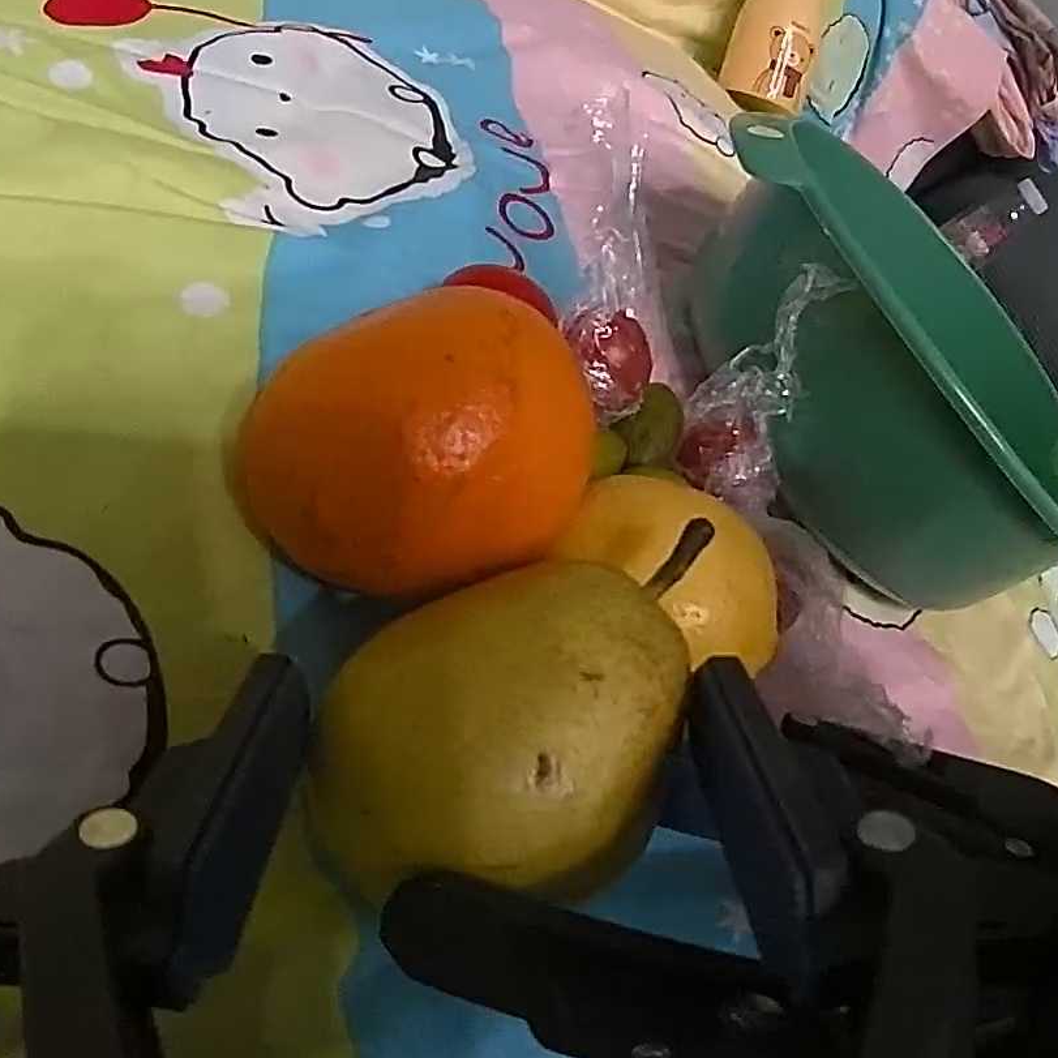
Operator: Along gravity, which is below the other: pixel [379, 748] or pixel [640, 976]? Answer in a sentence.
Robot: Pixel [379, 748] is lower.
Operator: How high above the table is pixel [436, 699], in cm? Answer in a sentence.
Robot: It's 4.4 centimetres up.
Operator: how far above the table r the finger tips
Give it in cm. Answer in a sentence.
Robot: The tips are 2.9 centimetres up.
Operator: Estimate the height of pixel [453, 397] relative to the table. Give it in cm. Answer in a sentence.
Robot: Its height is 4.9 centimetres.
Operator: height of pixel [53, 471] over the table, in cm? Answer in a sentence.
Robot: Its height is 0.0 centimetres.
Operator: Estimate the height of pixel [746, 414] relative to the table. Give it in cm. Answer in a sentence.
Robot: It's 2.7 centimetres up.
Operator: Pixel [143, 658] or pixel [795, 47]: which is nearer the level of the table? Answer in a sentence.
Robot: It's pixel [143, 658].
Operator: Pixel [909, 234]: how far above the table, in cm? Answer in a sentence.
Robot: Its height is 6.8 centimetres.
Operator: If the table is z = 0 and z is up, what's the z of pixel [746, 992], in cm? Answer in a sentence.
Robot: Its height is 6.8 centimetres.
